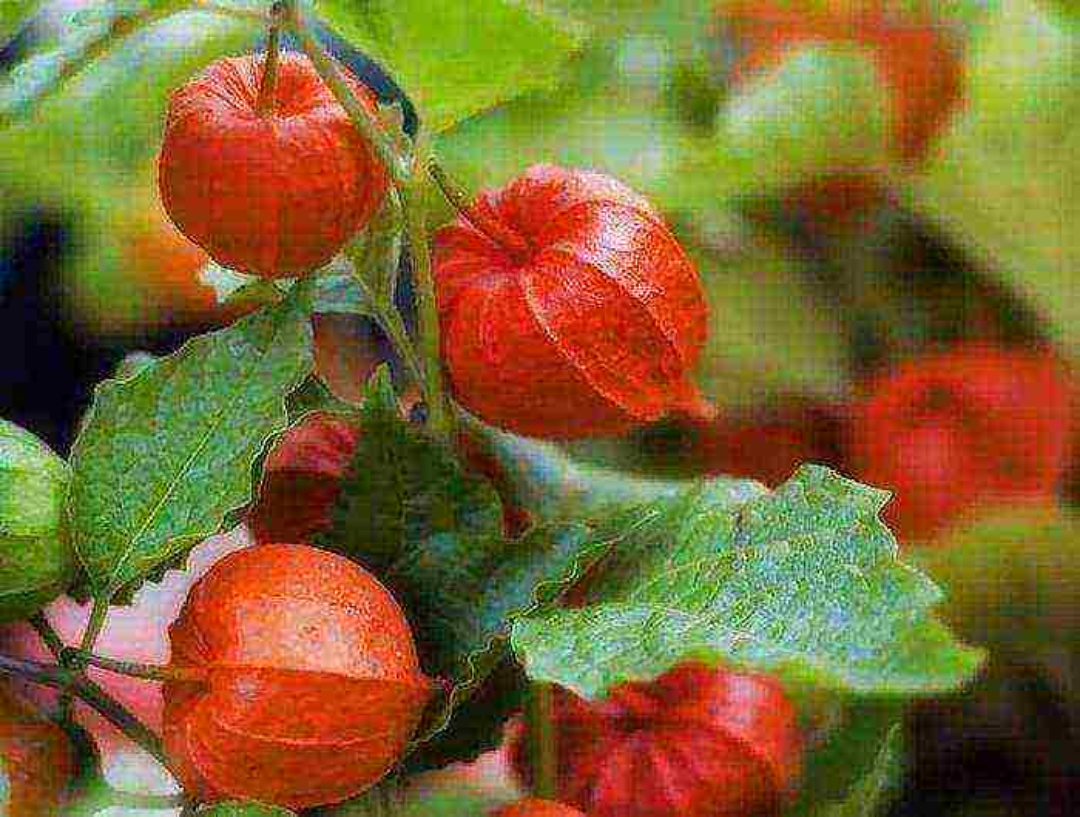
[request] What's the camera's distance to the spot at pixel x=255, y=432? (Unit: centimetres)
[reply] Its depth is about 40.2 cm.
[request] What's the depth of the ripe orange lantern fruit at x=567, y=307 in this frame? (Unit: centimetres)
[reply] Depth: 41.3 cm.
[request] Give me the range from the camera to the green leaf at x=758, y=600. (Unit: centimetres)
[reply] Its depth is about 37.4 cm.
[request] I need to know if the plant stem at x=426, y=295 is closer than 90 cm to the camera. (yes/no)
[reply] yes
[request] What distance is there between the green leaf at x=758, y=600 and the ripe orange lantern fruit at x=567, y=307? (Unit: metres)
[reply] About 0.065 m.
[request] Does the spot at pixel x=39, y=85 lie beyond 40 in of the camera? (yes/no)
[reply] no
